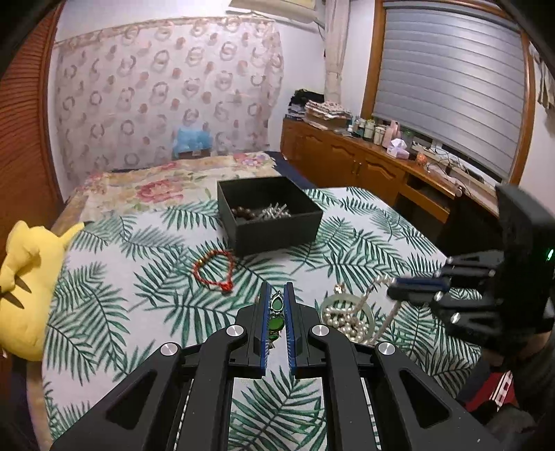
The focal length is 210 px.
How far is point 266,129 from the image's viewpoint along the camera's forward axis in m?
2.076

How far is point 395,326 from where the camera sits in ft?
0.729

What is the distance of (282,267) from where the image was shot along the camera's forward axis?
0.283 meters

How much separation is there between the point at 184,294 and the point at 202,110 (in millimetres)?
2035

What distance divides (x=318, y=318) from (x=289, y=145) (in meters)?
2.298

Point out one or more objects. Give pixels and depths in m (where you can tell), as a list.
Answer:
- yellow plush toy (24, 284)
- black box (269, 217)
- red bead bracelet (213, 271)
- wooden cabinet (364, 163): 1.384 m
- pearl necklace (347, 321)
- floral cover (156, 180): 1.074 m

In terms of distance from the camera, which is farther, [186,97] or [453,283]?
[186,97]

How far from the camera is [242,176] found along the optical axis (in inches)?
47.81

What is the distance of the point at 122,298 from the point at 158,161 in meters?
1.997

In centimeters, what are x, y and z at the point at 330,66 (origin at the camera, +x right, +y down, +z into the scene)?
(54.0, -172.3, 162.1)

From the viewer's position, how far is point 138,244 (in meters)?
0.274

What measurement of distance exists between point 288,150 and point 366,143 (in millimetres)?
930

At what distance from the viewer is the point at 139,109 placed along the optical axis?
1367mm

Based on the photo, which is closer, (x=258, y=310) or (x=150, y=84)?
(x=258, y=310)

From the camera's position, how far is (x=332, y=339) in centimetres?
7.3

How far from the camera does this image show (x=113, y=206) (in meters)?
0.829

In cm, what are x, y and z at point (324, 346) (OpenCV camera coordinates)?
(1.8, 4.2, 7.2)

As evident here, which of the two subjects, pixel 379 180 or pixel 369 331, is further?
pixel 379 180
